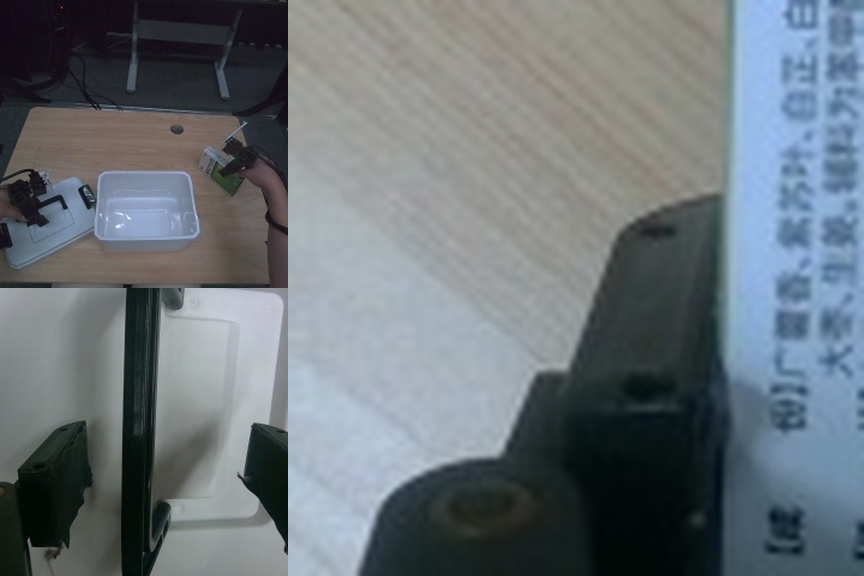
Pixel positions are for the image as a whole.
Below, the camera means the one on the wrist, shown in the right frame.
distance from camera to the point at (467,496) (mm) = 78
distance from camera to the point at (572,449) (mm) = 79
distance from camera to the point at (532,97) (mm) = 169
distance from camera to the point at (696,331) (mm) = 87
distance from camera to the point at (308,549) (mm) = 178
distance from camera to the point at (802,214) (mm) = 78
